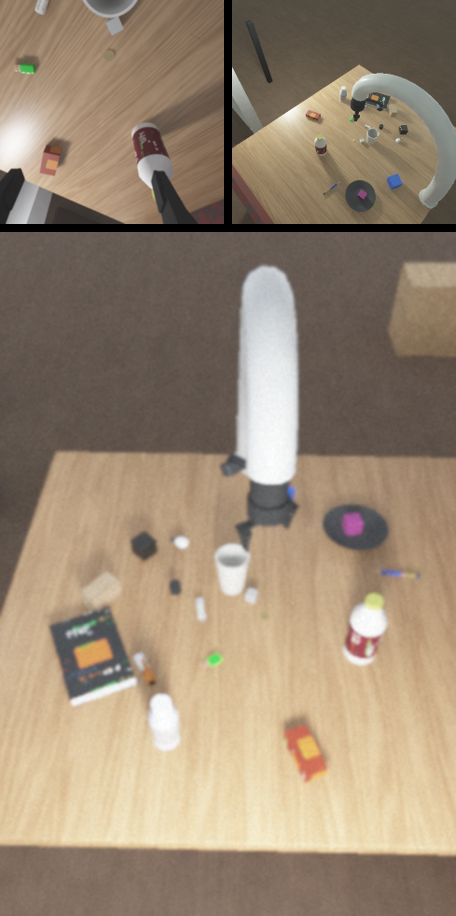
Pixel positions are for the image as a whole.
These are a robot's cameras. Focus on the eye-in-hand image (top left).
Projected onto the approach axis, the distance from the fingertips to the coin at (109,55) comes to 235 mm.
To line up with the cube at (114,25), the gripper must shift right.
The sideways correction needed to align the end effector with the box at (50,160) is 118 mm to the left.
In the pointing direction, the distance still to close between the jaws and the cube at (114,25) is 216 mm.
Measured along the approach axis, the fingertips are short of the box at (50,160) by 219 mm.
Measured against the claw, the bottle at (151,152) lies right.
